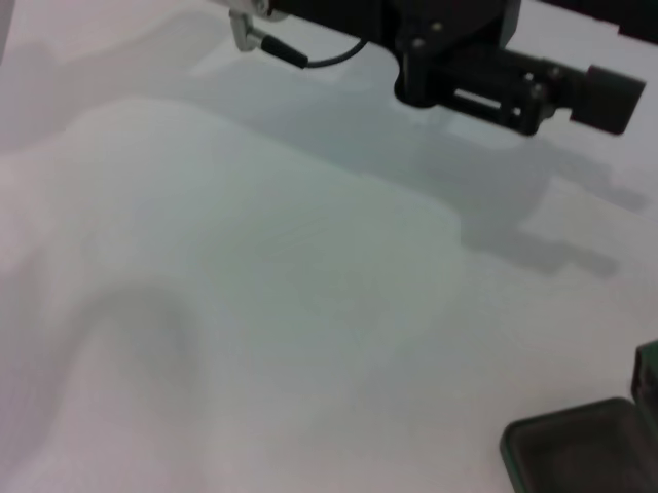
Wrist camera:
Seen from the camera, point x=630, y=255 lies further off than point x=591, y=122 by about 14.1 centimeters.
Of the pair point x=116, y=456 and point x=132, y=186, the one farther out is point x=132, y=186.
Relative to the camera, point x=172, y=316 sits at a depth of 34.6 centimeters.
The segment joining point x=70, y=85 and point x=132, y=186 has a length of 12.3 centimeters.
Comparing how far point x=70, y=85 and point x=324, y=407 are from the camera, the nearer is point x=324, y=407.
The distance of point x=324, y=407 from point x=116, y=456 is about 10.1 centimeters.
